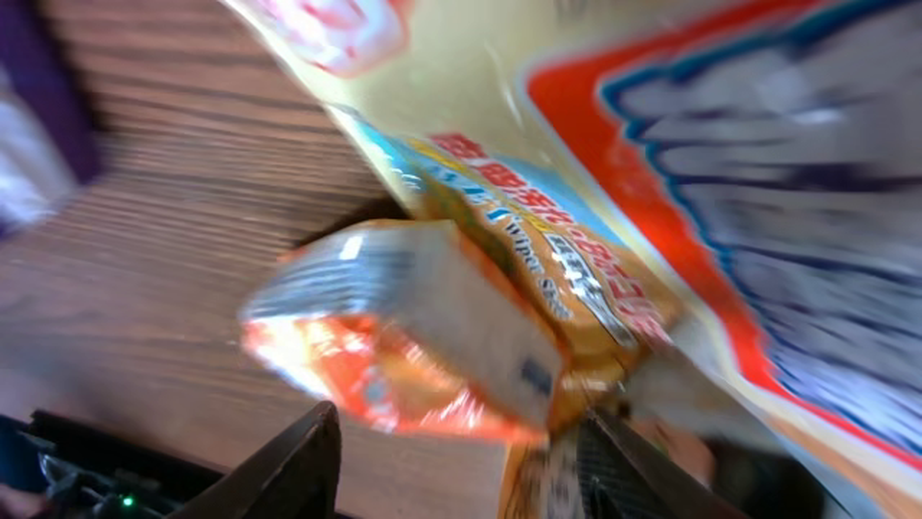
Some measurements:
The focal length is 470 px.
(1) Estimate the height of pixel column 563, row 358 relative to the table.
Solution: 1.6 cm.
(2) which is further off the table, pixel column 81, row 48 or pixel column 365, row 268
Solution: Pixel column 365, row 268.
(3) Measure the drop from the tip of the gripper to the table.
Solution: 4.2 cm.
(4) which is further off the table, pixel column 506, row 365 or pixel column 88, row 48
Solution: Pixel column 506, row 365.
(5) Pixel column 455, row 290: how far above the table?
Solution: 2.3 cm.
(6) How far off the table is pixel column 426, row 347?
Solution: 3.4 cm.
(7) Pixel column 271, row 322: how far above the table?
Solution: 2.9 cm.
